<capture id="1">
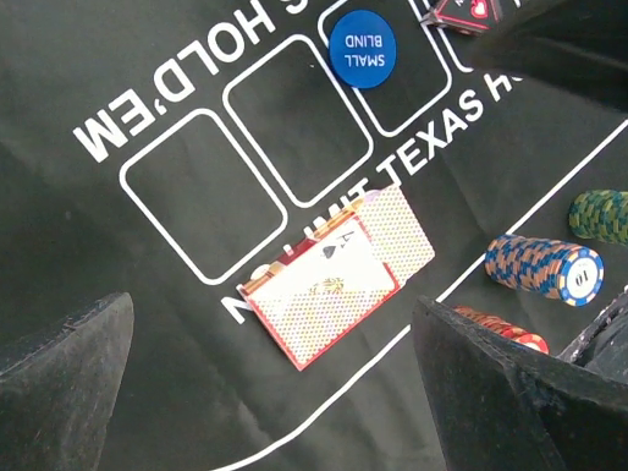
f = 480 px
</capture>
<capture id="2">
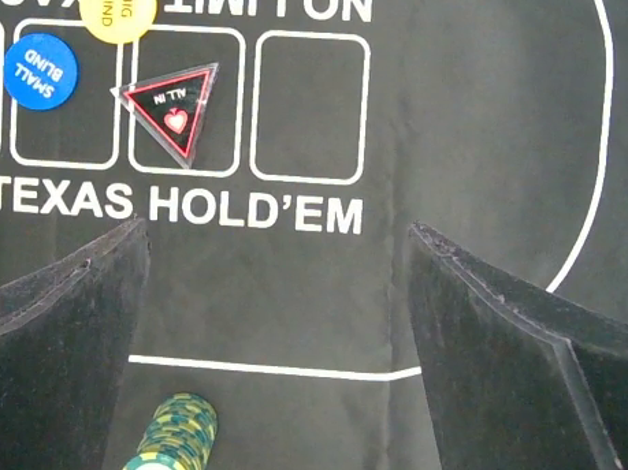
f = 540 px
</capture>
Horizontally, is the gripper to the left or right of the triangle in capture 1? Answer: left
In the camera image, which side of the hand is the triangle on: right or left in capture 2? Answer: left
